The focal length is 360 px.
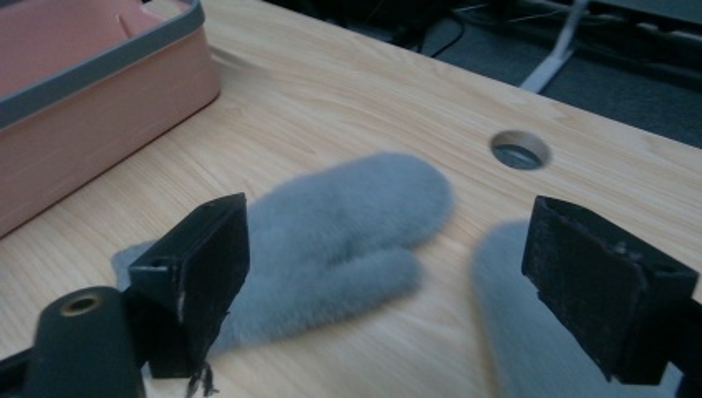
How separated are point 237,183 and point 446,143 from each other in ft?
0.586

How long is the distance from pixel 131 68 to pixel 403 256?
24.7 cm

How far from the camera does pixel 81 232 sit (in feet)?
0.864

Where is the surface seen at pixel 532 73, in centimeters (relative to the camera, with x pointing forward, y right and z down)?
(137.5, 70.4, -48.5)

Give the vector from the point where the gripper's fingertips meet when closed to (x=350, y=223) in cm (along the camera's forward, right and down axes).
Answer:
(12.2, -0.9, 0.7)

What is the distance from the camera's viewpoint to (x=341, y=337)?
0.211m

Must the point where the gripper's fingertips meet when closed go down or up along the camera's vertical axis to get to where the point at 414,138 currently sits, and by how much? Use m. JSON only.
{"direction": "up", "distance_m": 0.062}

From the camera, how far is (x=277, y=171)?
29.7cm

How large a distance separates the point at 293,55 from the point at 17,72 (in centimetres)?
27.7

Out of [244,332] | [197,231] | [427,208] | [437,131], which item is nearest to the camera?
[197,231]

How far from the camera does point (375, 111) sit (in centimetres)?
34.1

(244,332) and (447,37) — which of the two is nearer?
(244,332)

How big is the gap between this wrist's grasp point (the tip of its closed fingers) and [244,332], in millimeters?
124

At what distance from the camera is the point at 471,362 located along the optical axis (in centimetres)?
19.9

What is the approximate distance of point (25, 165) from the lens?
247 mm

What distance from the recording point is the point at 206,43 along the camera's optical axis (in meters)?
0.320

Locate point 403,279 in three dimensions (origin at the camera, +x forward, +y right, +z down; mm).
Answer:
(223, 33, 49)

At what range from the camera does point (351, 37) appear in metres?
0.431

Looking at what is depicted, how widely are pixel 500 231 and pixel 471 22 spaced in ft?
5.830

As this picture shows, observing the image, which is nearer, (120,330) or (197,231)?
(120,330)

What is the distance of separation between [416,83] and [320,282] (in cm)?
24.5

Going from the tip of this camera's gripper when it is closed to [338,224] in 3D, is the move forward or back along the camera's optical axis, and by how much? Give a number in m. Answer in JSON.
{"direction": "forward", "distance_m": 0.120}

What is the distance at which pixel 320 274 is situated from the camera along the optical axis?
0.215 meters

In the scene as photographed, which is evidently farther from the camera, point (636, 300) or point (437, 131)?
point (437, 131)

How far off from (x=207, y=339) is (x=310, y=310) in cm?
13.8

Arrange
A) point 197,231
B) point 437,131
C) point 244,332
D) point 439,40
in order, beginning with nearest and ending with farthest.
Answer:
1. point 197,231
2. point 244,332
3. point 437,131
4. point 439,40

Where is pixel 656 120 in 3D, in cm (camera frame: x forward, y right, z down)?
(117.1, 100.8, -26.2)
